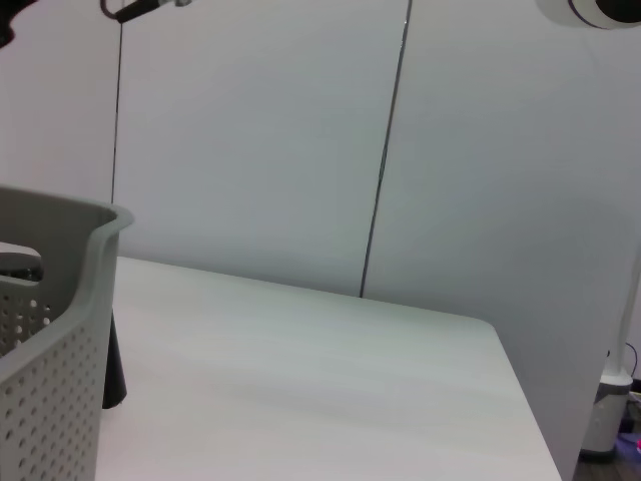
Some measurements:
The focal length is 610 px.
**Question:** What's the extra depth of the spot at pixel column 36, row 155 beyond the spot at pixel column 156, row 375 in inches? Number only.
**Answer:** 13.1

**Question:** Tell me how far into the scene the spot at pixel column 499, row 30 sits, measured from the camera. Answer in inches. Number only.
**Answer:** 31.8

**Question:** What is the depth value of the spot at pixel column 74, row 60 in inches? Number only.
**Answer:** 34.1

